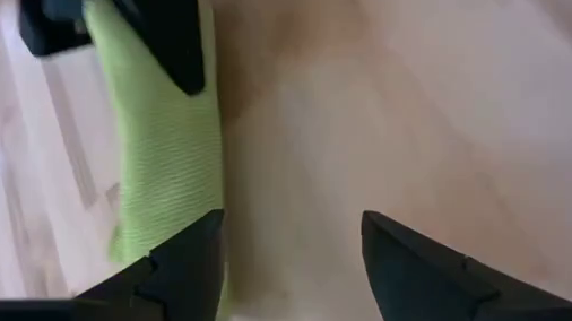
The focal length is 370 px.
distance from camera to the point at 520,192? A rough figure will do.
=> Depth: 5 in.
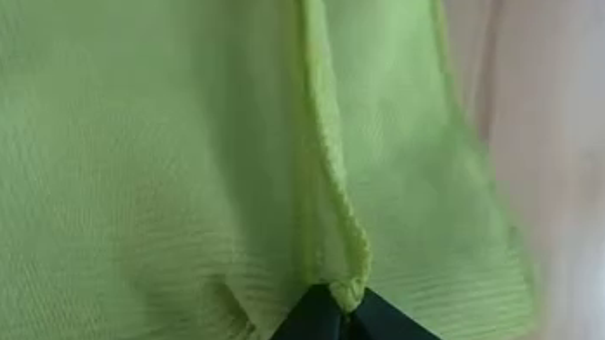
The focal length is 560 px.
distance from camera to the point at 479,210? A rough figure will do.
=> Depth: 6 in.
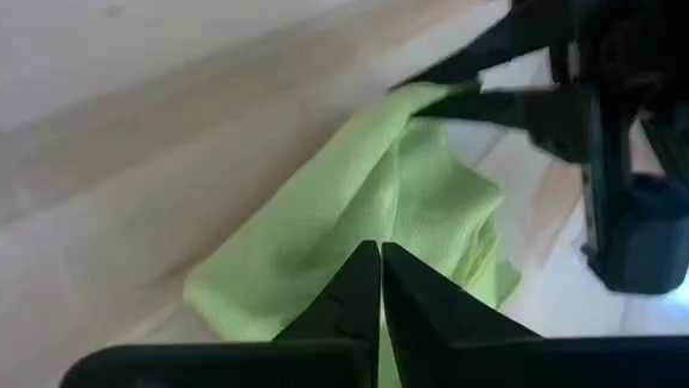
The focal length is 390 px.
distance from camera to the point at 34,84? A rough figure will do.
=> Depth: 5 in.
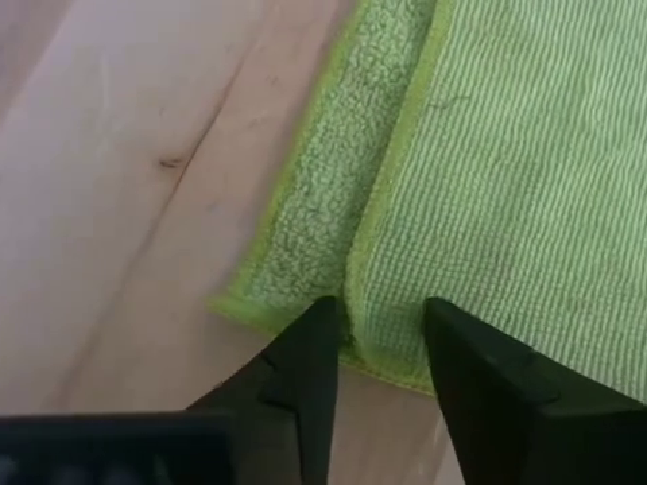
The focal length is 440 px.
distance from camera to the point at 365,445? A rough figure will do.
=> Depth: 4 in.
